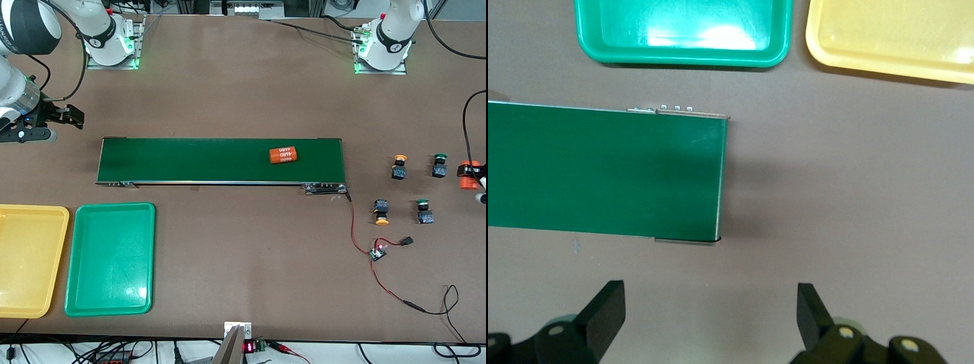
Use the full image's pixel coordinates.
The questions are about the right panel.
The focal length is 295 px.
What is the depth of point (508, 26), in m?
0.364
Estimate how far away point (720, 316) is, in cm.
47.7
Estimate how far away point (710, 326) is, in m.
0.483
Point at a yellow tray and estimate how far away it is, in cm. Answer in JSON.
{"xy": [890, 37], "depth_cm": 36.9}
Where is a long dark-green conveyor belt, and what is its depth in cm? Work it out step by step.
Pixel: (601, 174)
Edge pixels: (599, 233), (608, 110)
Size in the image = sqrt((608 - 599)**2 + (233 - 110)**2) = 123 px
Physical size ~ 14.7 cm
Distance from the camera = focal length * physical size / size in the image = 295 * 14.7 / 123 = 35.3 cm
